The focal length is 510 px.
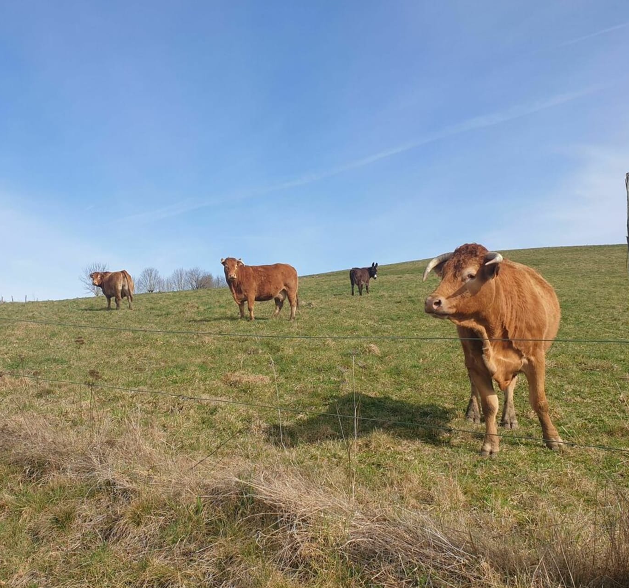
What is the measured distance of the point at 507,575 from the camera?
2.88 metres

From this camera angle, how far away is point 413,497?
15.9 ft

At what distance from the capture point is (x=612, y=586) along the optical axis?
2.82 meters

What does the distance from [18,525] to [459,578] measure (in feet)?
11.4

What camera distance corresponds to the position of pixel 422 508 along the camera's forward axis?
15.0 feet

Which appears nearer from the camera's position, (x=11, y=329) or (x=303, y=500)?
(x=303, y=500)

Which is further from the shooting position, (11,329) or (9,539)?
(11,329)

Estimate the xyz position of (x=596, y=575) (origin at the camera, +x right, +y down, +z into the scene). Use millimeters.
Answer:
(1582, 1592, 2856)

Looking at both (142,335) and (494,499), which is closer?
(494,499)

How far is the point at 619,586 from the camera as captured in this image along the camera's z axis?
2.80m

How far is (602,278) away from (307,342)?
2348cm

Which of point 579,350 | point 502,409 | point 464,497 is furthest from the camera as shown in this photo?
point 579,350

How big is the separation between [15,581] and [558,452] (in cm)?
587

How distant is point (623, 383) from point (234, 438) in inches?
289

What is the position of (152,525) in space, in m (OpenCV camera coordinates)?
(-1.26, 1.79, 3.72)

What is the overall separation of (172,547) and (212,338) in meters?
10.8

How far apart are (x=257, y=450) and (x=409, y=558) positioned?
330 centimetres

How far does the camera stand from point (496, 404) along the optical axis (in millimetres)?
6302

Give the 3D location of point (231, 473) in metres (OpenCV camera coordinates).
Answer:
(-0.70, 1.52, 4.11)

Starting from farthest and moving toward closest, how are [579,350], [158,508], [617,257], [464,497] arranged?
1. [617,257]
2. [579,350]
3. [464,497]
4. [158,508]

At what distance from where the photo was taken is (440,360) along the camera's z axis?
11661 mm

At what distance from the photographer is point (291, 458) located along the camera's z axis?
553 centimetres

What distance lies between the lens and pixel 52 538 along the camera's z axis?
379cm
